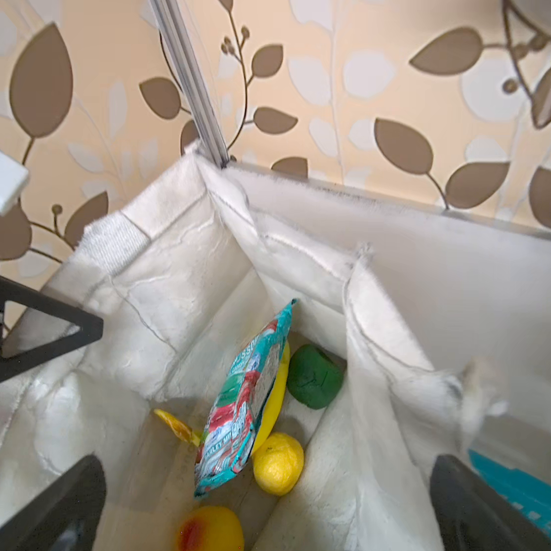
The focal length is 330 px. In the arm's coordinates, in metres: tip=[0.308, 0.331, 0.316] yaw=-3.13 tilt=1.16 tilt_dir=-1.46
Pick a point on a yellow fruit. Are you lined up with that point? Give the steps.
Yellow fruit: pixel (209, 538)
Where the gripper would land, going straight down: (328, 541)
Error right in the picture ~ -0.109 m
Error up in the picture ~ 0.004 m
Picture right, in the arm's axes = (cos(yaw), sin(yaw)) = (cos(-3.13), sin(-3.13)) = (-1.000, -0.012)
Picture up, in the arm's axes = (-sin(yaw), cos(yaw)) = (0.012, -1.000)
Move = error right * picture right + error up * picture up = -0.109 * (-1.000, -0.012) + 0.004 * (0.012, -1.000) = (0.109, -0.003) m
Goal = tip + move = (0.308, 0.331) + (0.109, -0.003) = (0.417, 0.328) m
Distance to move = sqrt(0.109**2 + (-0.003)**2) = 0.109 m
Lined up (within 0.02 m)? 0.109 >= 0.02, so no
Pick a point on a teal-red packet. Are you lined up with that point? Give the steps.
Teal-red packet: pixel (233, 425)
Where the gripper would land, going straight down: (328, 541)
Error right in the picture ~ -0.067 m
Error up in the picture ~ 0.073 m
Picture right, in the arm's axes = (cos(yaw), sin(yaw)) = (cos(-3.13), sin(-3.13)) = (-1.000, -0.012)
Picture up, in the arm's axes = (-sin(yaw), cos(yaw)) = (0.012, -1.000)
Move = error right * picture right + error up * picture up = -0.067 * (-1.000, -0.012) + 0.073 * (0.012, -1.000) = (0.068, -0.072) m
Goal = tip + move = (0.308, 0.331) + (0.068, -0.072) = (0.376, 0.259) m
Distance to move = sqrt(0.068**2 + (-0.072)**2) = 0.099 m
Lined up (within 0.02 m)? 0.099 >= 0.02, so no
